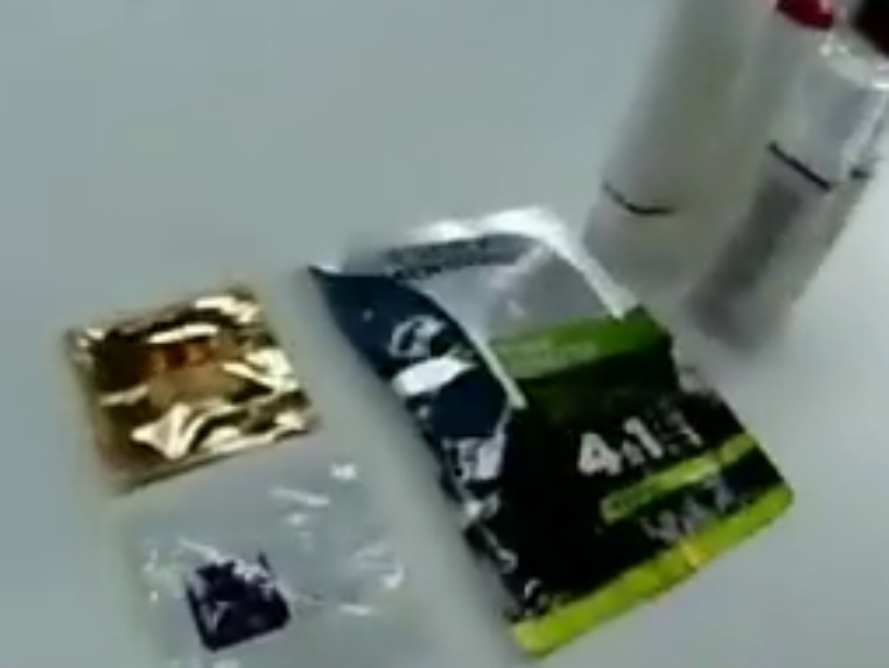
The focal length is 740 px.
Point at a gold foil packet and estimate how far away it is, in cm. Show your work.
Pixel: (190, 379)
Edge pixels: (91, 412), (286, 355)
Span in pixels = sqrt((286 - 91)^2 + (412 - 355)^2) = 203 px
Physical span: about 6.3 cm
Depth = focal length * physical span / span in pixels = 740 * 6.3 / 203 = 23.0 cm
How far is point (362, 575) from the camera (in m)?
0.19
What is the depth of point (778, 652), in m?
0.18
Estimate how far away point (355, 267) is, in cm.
26.0
